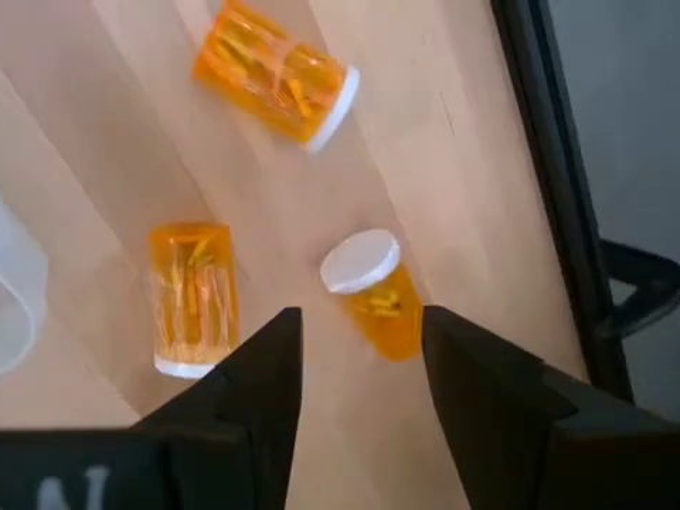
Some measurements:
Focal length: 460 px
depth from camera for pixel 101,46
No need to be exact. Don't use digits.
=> eight inches
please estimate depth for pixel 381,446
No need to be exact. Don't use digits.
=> thirteen inches
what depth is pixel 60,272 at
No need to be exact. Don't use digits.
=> nine inches
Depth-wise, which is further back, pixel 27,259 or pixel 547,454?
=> pixel 27,259
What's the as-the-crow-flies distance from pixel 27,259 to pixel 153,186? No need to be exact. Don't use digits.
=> three inches
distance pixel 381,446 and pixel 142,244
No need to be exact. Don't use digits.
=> nine inches
